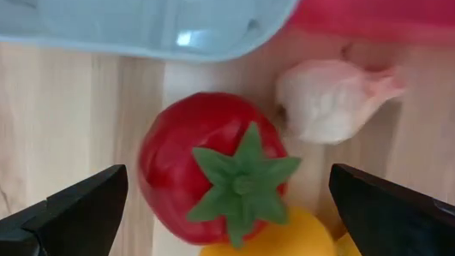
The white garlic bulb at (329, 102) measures 46 mm across.
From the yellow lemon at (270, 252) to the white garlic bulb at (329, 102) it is 71 mm.
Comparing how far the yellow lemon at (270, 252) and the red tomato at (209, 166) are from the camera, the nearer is the red tomato.
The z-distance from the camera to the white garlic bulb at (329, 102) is 114 mm.
